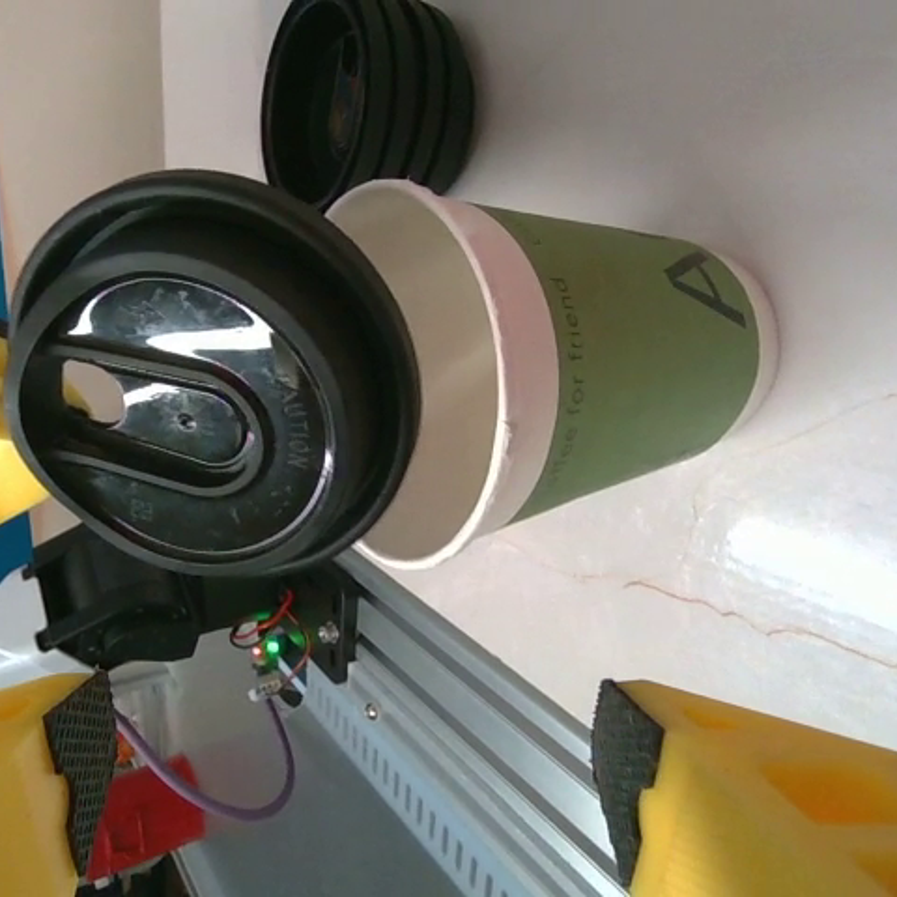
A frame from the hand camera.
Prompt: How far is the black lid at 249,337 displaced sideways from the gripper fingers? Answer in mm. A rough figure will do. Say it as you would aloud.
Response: Left seventeen millimetres

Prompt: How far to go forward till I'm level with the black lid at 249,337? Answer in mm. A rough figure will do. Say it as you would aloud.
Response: Forty-seven millimetres

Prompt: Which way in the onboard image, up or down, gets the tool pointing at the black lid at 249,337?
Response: Up

